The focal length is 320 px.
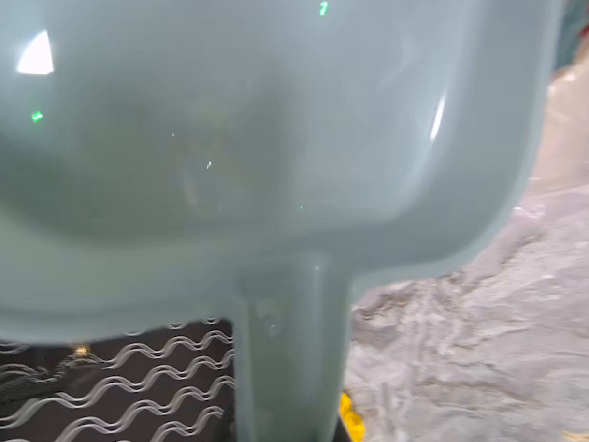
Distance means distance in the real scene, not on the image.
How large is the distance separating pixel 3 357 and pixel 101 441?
0.538 feet

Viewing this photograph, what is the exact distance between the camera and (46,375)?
1.374 feet

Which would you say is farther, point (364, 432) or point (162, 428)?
point (162, 428)

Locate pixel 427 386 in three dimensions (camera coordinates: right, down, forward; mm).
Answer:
(162, 190, 400)

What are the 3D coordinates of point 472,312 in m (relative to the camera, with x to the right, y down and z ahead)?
(0.204, 0.098, 0.378)

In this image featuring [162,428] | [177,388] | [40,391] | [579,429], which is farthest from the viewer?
[177,388]

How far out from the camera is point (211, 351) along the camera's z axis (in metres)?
0.622

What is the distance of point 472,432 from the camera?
367mm

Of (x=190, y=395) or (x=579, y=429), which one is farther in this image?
(x=190, y=395)

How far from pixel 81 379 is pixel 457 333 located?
0.505 meters

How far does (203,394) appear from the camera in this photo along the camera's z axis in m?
0.570

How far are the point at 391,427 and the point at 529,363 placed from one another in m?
0.183

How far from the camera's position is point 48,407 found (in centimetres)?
40.5

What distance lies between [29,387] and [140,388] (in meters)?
0.145

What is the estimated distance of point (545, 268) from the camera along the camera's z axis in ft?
1.123

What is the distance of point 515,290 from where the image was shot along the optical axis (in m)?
0.356

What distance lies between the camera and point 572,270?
32.9 cm
